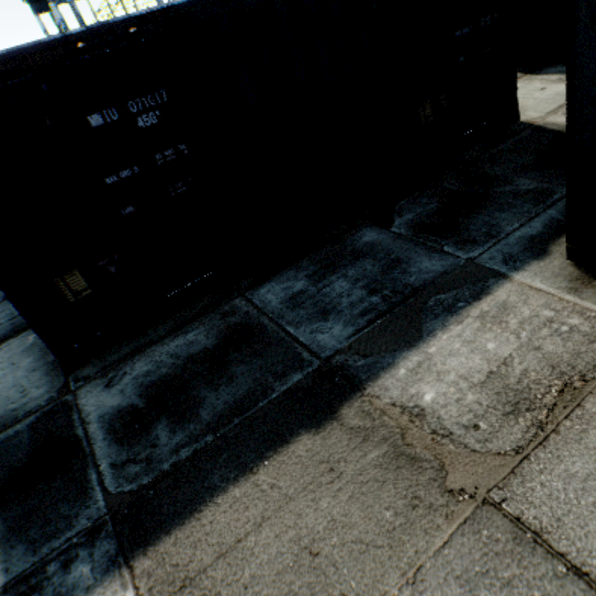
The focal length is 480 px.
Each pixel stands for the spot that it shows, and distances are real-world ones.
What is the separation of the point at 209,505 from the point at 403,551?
150cm

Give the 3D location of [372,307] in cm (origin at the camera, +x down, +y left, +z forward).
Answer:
(11, -81, 500)

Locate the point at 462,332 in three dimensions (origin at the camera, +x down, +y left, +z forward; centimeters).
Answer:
(31, -152, 427)

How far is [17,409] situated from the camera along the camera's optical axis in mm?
5584

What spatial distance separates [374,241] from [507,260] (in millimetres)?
1781

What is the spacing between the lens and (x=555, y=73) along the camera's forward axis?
9.59 meters

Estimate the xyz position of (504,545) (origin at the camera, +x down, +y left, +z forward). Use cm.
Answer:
(146, -122, 272)

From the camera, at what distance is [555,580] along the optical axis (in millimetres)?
2480

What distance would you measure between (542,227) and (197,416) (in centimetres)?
418

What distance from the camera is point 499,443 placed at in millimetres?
3244

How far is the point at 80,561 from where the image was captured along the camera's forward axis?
370 centimetres

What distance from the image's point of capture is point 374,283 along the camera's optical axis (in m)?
5.36

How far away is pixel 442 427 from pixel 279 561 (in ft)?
4.74

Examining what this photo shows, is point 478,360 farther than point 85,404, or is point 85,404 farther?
point 85,404

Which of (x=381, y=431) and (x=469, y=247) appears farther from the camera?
(x=469, y=247)

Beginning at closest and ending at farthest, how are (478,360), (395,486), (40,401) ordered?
(395,486)
(478,360)
(40,401)

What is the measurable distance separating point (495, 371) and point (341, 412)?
131cm

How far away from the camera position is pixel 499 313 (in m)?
4.29

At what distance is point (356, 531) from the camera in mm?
3121

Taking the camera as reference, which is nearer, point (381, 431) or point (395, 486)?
point (395, 486)

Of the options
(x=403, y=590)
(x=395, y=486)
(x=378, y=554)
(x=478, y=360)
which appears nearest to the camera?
(x=403, y=590)

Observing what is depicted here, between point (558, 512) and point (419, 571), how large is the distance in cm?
91

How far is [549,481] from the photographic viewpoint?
2.91 m
